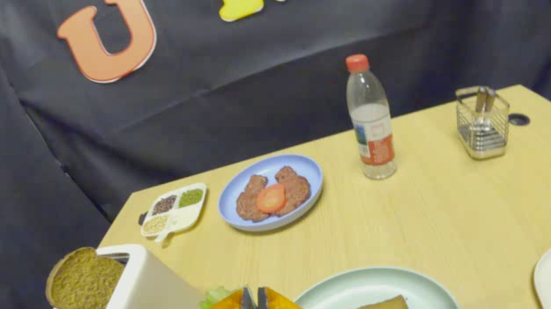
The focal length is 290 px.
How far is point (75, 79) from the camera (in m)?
0.712
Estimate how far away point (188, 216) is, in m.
0.569
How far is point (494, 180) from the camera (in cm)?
34.4
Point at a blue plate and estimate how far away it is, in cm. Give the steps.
Location: (301, 163)
Edge pixels: (223, 217), (320, 169)
Span in the image = sqrt((320 - 223)^2 + (217 - 169)^2) = 108 px
Actual span: about 21.3 cm
Depth = focal length * actual span / span in the image = 290 * 21.3 / 108 = 57.2 cm
